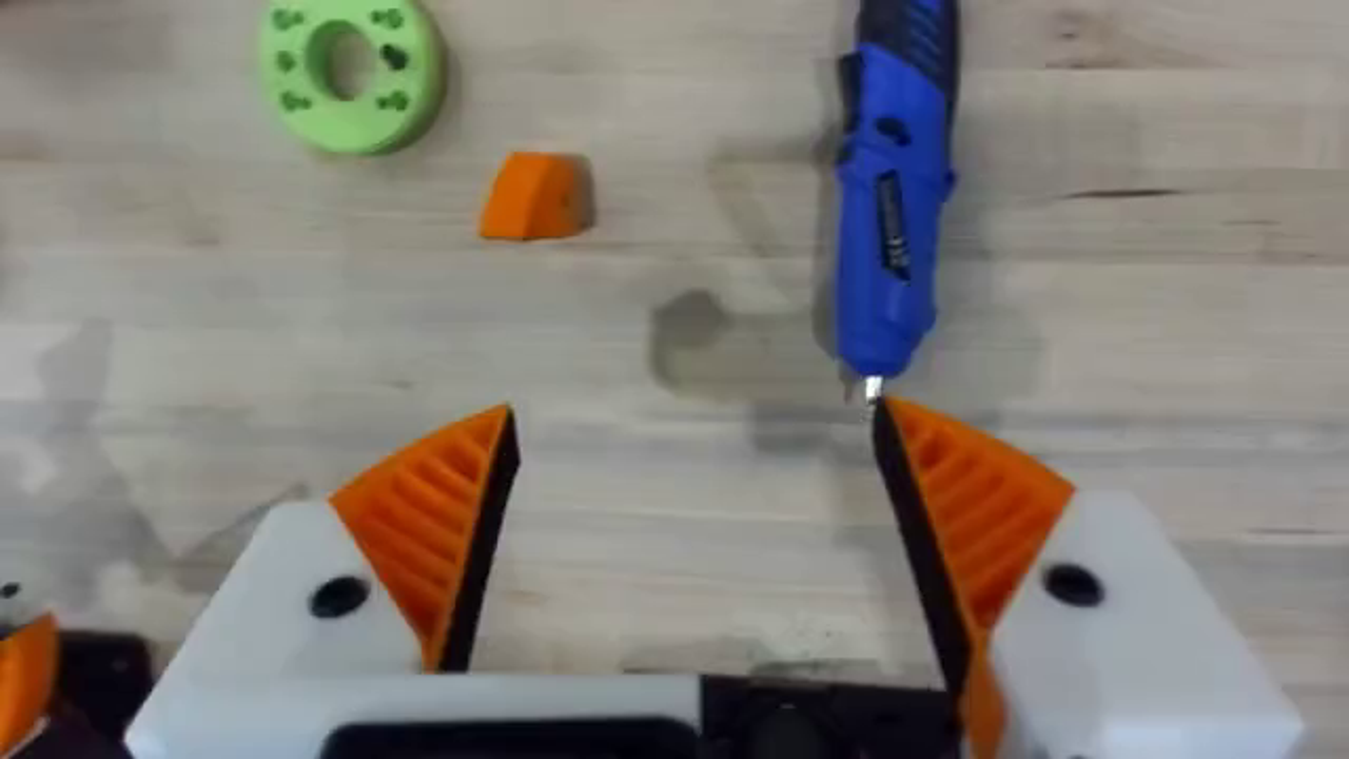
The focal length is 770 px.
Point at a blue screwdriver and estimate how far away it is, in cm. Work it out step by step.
Pixel: (901, 70)
Edge pixels: (841, 200), (942, 203)
Size in the image = √((942 - 841)² + (203 - 200)²) = 101 px
True size ≈ 4.5 cm
Distance = focal length × true size / size in the image = 770 × 4.5 / 101 = 34.3 cm
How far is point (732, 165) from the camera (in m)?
0.391
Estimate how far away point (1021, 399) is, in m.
0.402
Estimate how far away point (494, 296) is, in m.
0.416
